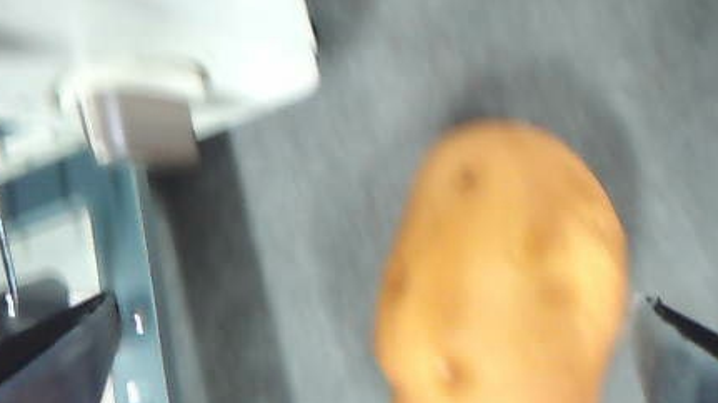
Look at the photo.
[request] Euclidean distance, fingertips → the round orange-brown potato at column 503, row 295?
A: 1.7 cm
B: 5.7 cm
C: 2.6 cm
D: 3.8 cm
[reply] B
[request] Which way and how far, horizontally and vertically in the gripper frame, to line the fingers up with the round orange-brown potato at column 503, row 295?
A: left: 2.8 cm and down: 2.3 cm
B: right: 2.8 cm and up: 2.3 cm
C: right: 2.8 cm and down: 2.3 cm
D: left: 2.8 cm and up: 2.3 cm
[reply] C
